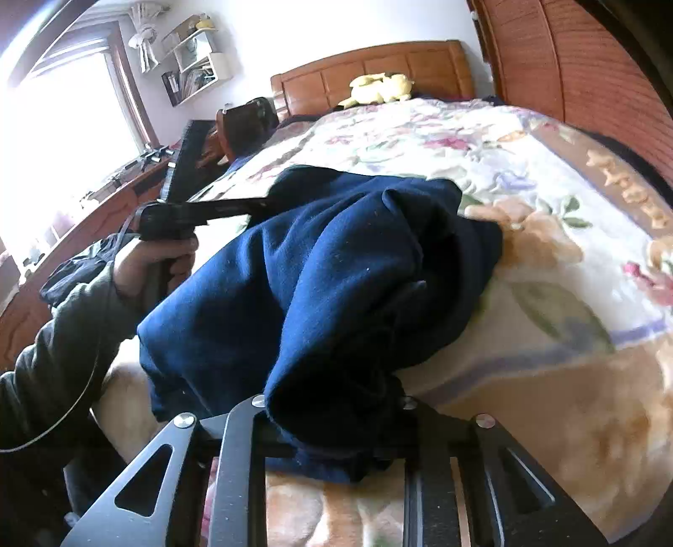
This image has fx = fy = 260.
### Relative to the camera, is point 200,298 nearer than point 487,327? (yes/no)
yes

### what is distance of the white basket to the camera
I'd need a view that shows the white basket, and this one doesn't.

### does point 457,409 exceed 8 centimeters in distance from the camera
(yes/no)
yes

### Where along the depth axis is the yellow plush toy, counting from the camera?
roughly 118.0 centimeters

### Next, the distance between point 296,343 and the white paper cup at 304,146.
I'd need a view that shows the white paper cup, and this one doesn't.

